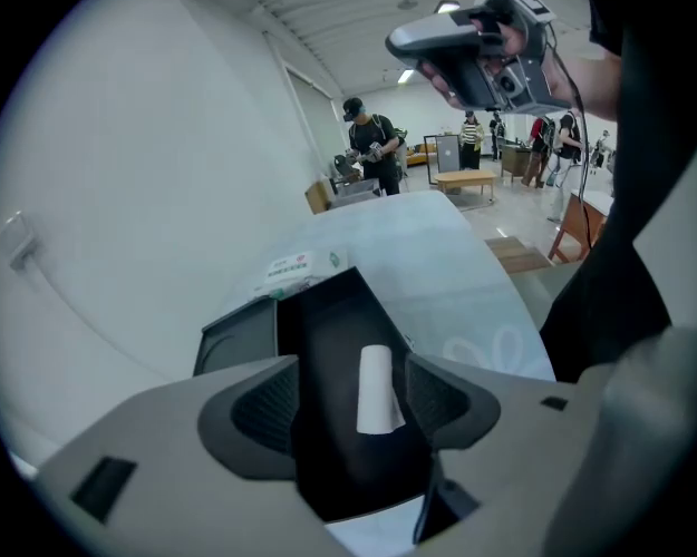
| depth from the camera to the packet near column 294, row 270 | 28.0 cm. |
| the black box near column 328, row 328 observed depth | 23.7 cm. |
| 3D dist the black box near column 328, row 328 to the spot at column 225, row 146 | 89.8 cm. |
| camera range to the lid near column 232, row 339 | 19.5 cm. |
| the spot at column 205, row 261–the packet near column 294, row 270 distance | 45.1 cm. |
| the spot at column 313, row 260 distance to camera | 29.0 cm. |
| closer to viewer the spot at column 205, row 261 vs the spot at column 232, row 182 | The spot at column 205, row 261. |
